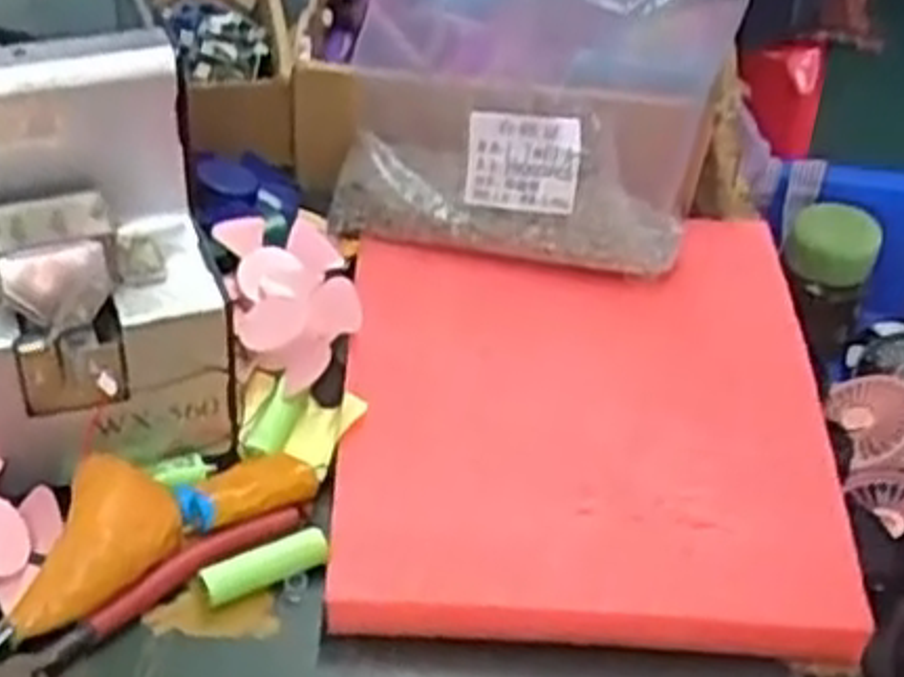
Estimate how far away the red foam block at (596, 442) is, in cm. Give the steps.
Edges: (330, 514), (848, 514)
Physical span ≈ 21.5 cm
Span in pixels = 848 - 330 = 518 px
Focal length ≈ 1310 px
Distance = focal length · physical span / span in pixels = 1310 · 21.5 / 518 = 54.4 cm
